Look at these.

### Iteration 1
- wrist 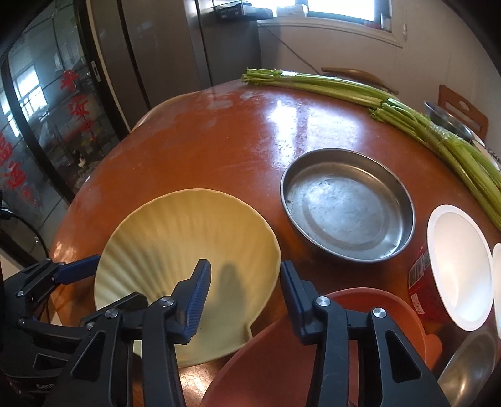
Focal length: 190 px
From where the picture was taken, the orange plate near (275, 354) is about 95 millimetres away.
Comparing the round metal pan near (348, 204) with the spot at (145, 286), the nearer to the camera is the spot at (145, 286).
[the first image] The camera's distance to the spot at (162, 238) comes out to 161 millimetres.
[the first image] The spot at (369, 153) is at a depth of 227 millimetres.

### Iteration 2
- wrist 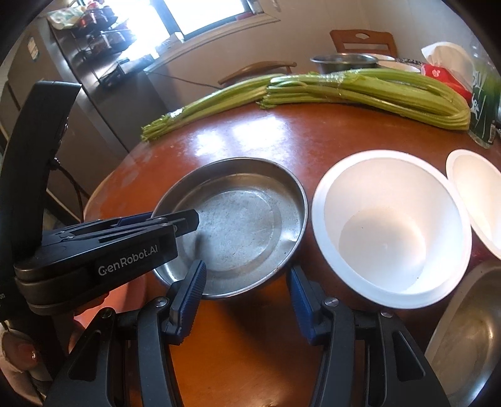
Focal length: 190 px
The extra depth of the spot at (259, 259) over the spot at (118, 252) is 76 millimetres.
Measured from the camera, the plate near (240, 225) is 162 millimetres away.
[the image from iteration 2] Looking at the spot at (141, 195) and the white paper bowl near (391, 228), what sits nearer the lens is the white paper bowl near (391, 228).

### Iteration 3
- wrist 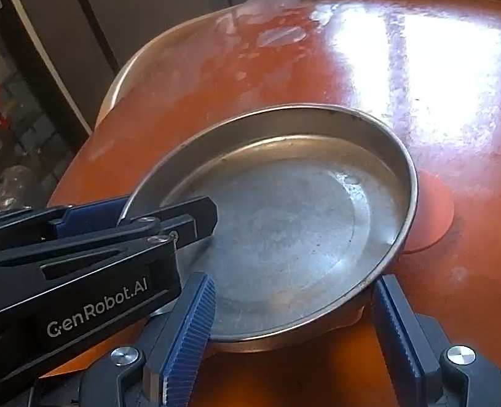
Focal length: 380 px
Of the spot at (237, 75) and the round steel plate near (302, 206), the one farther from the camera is the spot at (237, 75).
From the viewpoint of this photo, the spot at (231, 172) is 212 millimetres away.
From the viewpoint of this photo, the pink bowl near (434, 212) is 200 millimetres away.
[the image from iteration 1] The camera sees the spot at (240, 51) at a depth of 807 millimetres.
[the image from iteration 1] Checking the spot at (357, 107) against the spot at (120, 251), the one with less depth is the spot at (120, 251).
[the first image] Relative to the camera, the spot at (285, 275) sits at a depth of 103 millimetres.
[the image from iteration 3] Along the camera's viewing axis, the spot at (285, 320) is 139 millimetres out.
